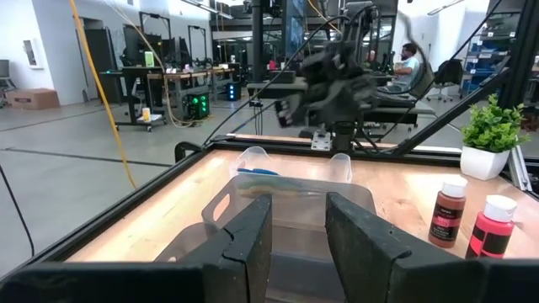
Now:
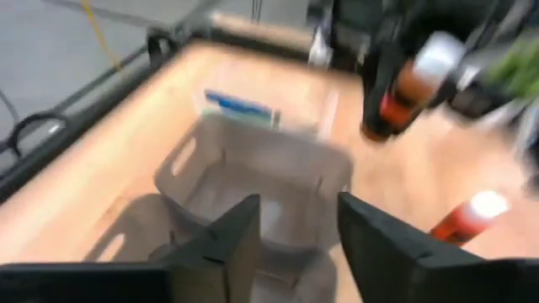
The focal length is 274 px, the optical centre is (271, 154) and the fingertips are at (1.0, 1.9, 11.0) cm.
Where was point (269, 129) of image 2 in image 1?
[289, 177]
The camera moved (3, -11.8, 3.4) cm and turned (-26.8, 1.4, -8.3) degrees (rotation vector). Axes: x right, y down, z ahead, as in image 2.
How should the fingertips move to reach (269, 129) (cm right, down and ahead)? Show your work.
In image 1: (289, 177)
Lens distortion: small
Without the rotation = (289, 177) rotated by (26.8, -1.4, 8.3) degrees = (289, 46)
Parallax in y = 46 - 129 = -83 px
Pixels from centre = 46 - 154 = -108 px
Depth = (focal length * move down - pixels from centre * move ahead) / parallax = (274 * (-11.8) - (-108) * 3.4) / (-83) = (-3233.2 - (-367.2)) / (-83) = -2866 / (-83) = 34.5 cm
Right of the camera = (x - centre x) * depth / focal length = (269 - 271) * 34.5 / 274 = -0.3 cm
Down from the camera = (y - centre y) * depth / focal length = (129 - 154) * 34.5 / 274 = -3.1 cm
From the fingertips = (right, down, depth) - fingertips = (-0.3, -3.1, 34.5) - (1.0, 1.9, 11.0) = (-1.3, -5.0, 23.5) cm
Between the fingers? no
